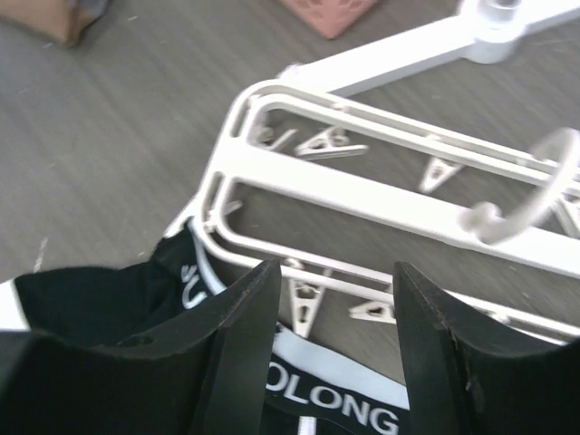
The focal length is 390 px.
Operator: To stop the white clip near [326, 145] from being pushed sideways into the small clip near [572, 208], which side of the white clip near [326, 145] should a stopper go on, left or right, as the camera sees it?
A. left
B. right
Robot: B
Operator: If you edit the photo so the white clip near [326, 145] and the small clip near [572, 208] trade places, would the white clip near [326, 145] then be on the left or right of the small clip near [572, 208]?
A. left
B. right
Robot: B
